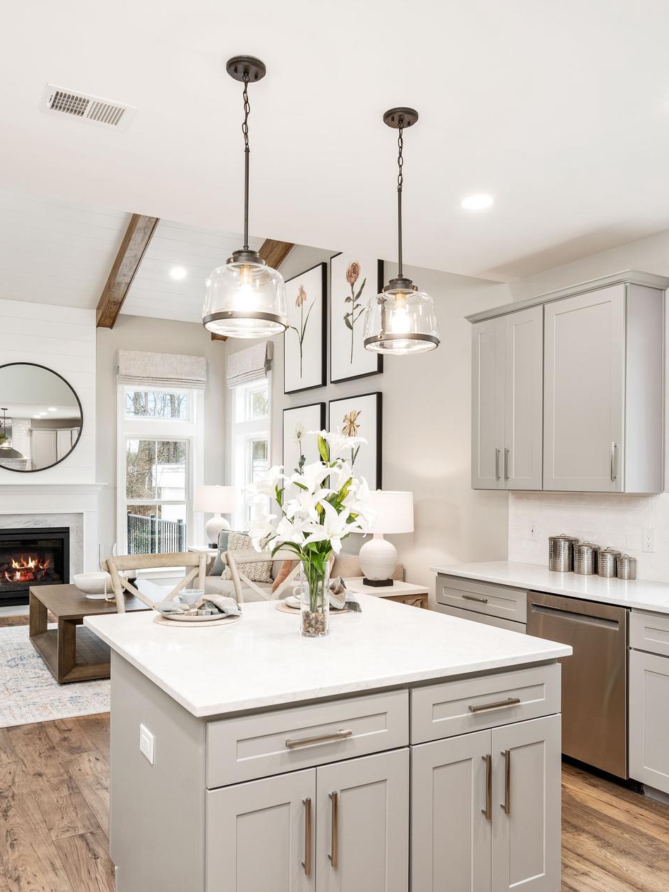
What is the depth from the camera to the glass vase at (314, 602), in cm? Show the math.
Edges: (315, 563), (314, 637)
Real span parallel to the image plane ≈ 23.7 cm
Span in pixels = √((315 - 314)² + (637 - 563)²) = 74 px
Focal length ≈ 720 px
Distance = focal length · real span / span in pixels = 720 · 23.7 / 74 = 230.6 cm
